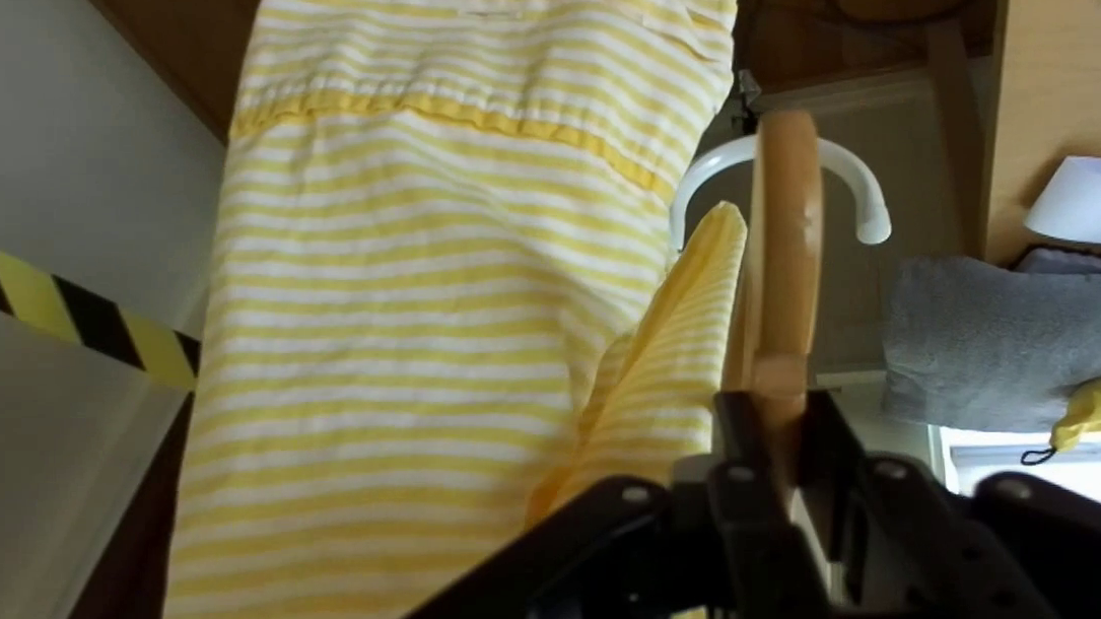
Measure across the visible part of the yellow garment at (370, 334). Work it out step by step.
Actual span ≈ 10.3 cm
Edges: (207, 311), (598, 366)
Span in the image = √((598 − 207)² + (366 − 311)²) = 395 px
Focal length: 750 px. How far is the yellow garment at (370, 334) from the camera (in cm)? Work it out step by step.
Distance = focal length × actual span ÷ span in the image = 750 × 10.3 ÷ 395 = 19.6 cm
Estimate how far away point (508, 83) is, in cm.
22.6
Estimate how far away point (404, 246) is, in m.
0.201
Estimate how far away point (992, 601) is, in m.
0.088
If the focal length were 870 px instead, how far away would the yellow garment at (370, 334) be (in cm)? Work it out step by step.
Distance = focal length × actual span ÷ span in the image = 870 × 10.3 ÷ 395 = 22.7 cm
